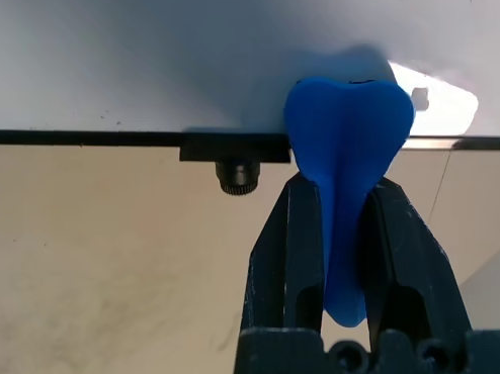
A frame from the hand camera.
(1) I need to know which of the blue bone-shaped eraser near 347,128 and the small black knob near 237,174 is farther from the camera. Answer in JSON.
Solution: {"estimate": "small black knob"}
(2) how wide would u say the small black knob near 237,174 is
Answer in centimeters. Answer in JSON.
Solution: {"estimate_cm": 1.4}
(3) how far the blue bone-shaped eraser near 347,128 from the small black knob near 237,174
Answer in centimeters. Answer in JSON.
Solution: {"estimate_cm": 4.5}
